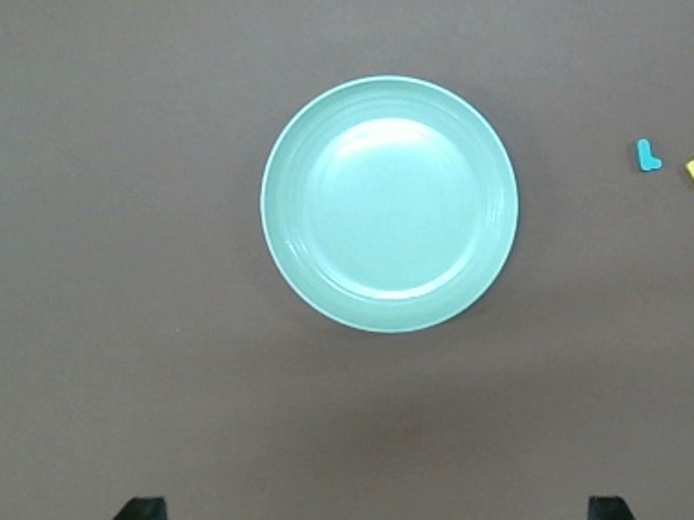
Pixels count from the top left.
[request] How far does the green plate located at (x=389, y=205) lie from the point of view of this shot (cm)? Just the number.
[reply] 56.2
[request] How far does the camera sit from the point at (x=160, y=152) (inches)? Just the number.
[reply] 22.9
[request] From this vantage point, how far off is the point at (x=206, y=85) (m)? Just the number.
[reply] 0.570
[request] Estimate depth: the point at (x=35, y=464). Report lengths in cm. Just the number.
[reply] 63.3
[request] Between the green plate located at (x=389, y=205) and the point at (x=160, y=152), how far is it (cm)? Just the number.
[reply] 18.7
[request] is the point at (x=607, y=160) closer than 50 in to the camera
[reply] yes
